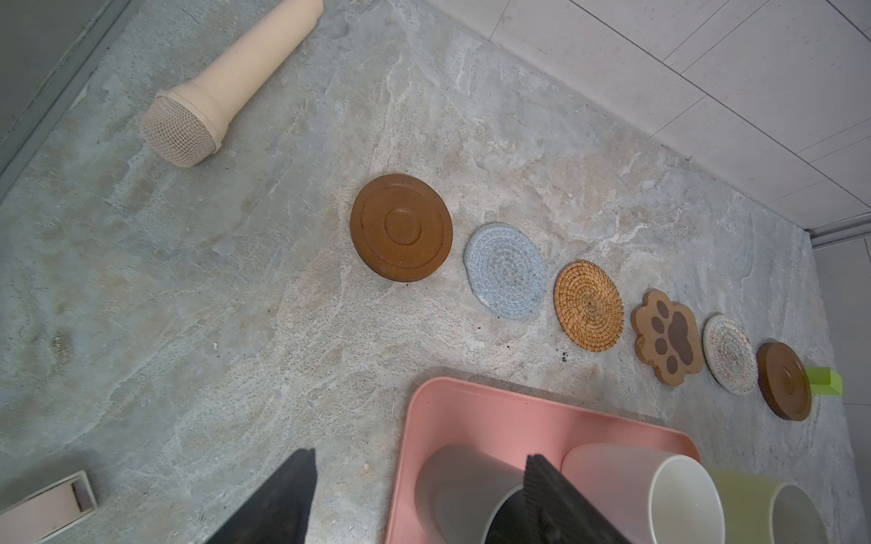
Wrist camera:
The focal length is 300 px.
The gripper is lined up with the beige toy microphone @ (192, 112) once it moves 18cm left and 9cm up.
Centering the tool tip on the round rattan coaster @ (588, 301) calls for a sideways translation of 20cm right.
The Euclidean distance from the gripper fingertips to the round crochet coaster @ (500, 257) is 28cm.
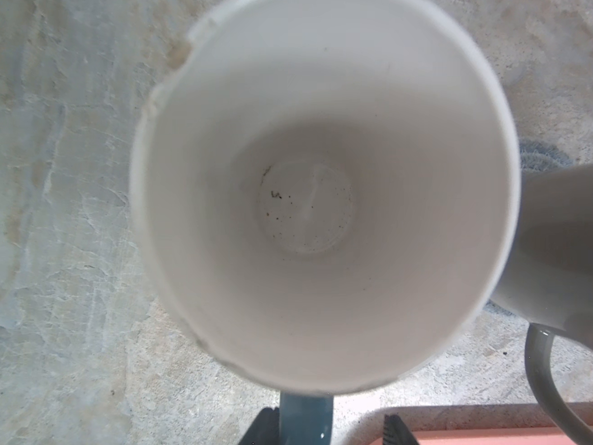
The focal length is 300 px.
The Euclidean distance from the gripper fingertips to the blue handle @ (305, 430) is 2cm.
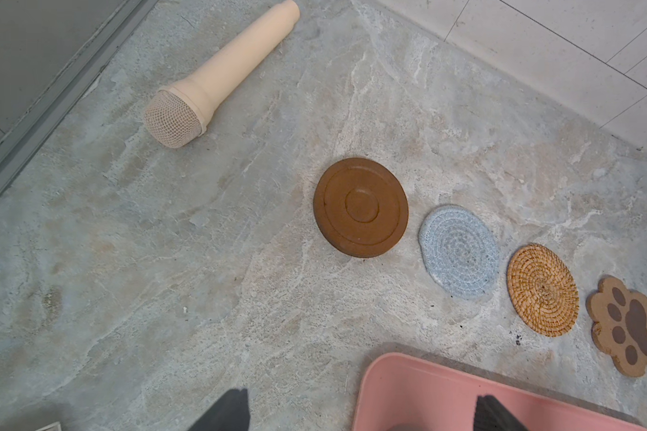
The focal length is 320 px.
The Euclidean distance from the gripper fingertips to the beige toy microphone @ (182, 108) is 29cm.
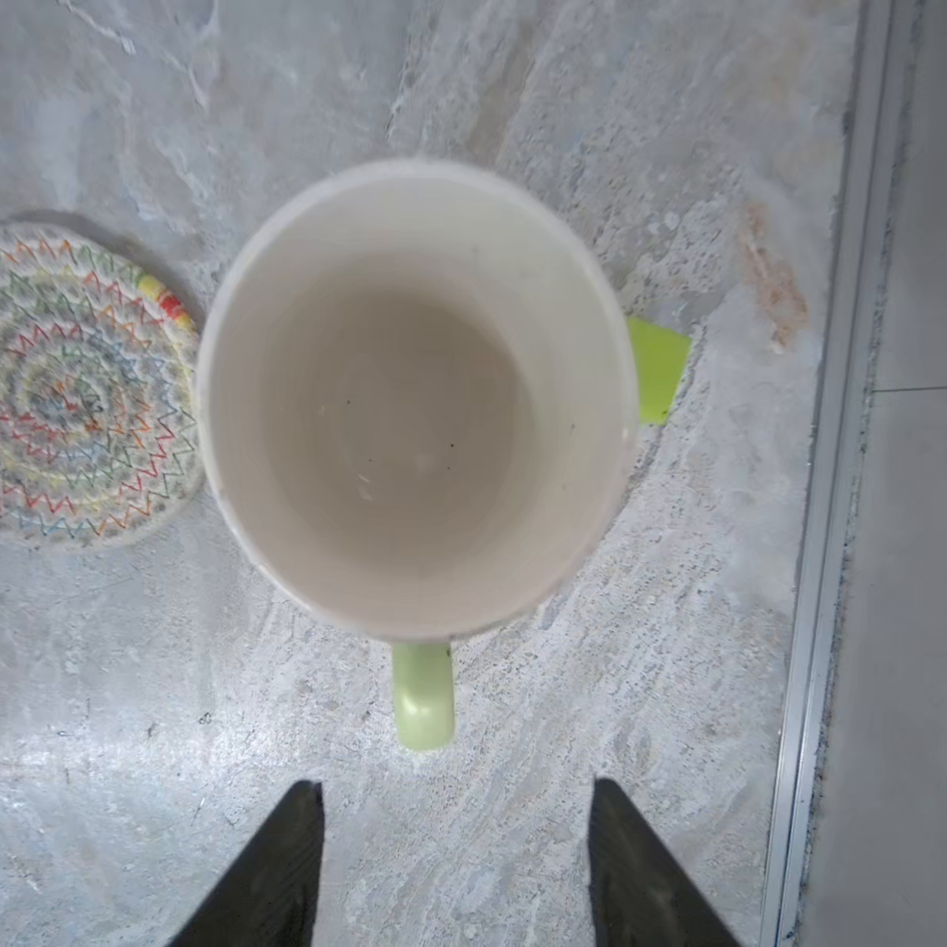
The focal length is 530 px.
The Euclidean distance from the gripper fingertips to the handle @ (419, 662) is 3cm.
